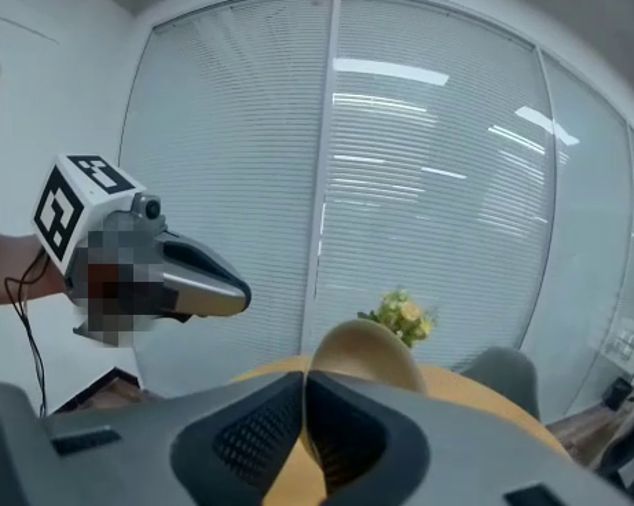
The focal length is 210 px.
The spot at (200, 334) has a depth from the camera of 92.2 centimeters.
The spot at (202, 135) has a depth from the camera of 77.4 centimeters.
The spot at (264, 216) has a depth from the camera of 81.0 centimeters.
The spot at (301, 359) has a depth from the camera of 65.0 centimeters.
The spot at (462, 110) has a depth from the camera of 67.6 centimeters.
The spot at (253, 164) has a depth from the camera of 78.1 centimeters.
